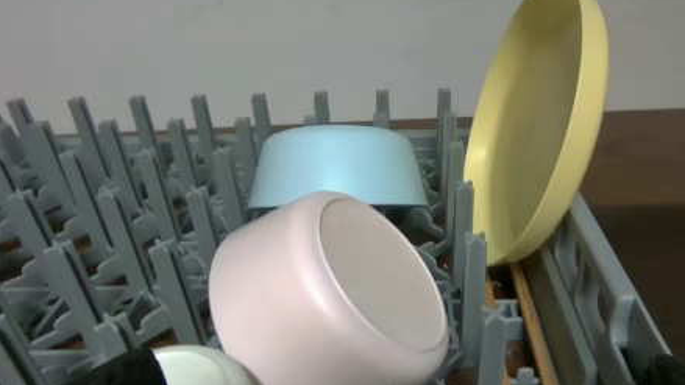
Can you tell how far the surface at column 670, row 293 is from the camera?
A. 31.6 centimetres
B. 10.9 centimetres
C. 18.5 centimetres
A
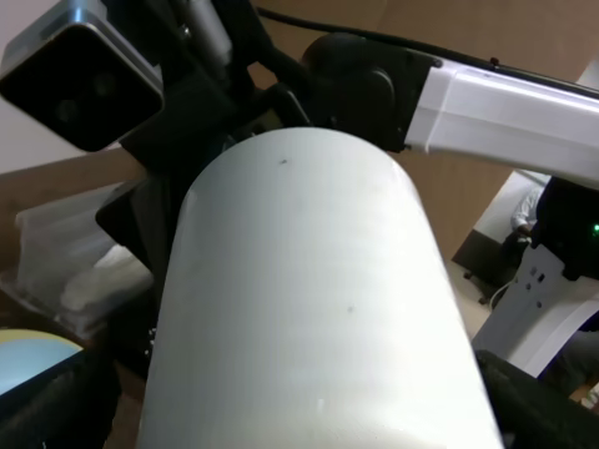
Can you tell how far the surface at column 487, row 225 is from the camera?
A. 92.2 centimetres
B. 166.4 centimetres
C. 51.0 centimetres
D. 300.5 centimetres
D
